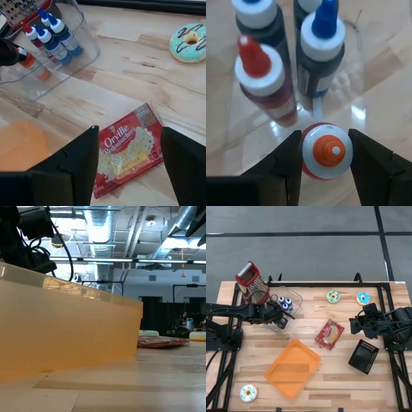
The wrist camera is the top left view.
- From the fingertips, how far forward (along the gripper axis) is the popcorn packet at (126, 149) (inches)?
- 7.5 inches.
